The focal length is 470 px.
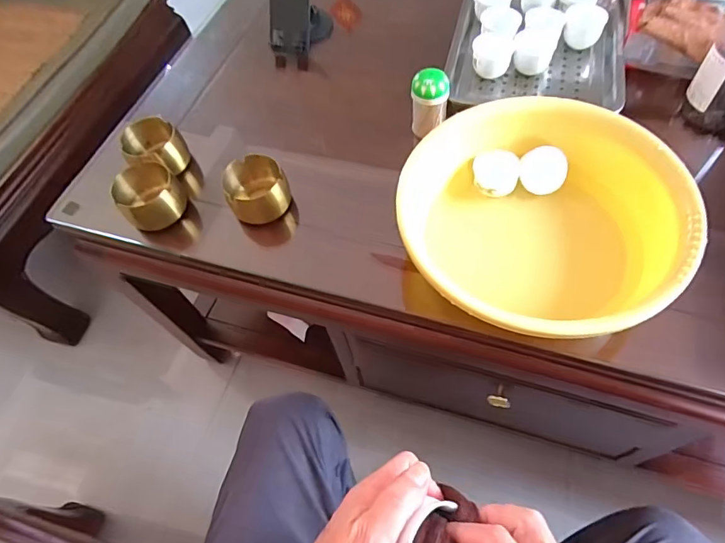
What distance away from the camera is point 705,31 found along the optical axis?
589 mm

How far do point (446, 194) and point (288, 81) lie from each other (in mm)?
389

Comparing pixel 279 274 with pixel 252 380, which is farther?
pixel 252 380

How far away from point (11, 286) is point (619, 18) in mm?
1174

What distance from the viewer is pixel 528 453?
90.0cm

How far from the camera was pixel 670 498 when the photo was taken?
2.807ft

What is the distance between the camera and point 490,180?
1.827ft

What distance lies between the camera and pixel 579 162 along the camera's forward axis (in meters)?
0.533

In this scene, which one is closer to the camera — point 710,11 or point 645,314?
point 645,314

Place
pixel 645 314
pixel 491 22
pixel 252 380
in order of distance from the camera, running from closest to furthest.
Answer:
1. pixel 645 314
2. pixel 491 22
3. pixel 252 380

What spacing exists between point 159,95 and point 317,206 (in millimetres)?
298

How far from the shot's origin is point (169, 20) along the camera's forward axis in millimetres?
1225

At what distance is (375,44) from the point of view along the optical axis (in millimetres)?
812

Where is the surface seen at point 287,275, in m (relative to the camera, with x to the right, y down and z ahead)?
(-0.132, 0.009, 0.848)

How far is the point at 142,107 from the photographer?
2.456ft

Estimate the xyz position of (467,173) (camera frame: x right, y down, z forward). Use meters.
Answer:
(0.126, -0.116, 0.560)

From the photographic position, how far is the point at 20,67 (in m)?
1.026

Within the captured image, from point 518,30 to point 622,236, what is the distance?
332mm

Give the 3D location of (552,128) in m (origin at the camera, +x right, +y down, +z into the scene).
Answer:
(0.219, -0.165, 0.535)

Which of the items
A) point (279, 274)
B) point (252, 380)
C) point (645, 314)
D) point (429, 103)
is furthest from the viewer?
point (252, 380)

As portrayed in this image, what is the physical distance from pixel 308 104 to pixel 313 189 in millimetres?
142

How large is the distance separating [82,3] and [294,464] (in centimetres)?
109.9
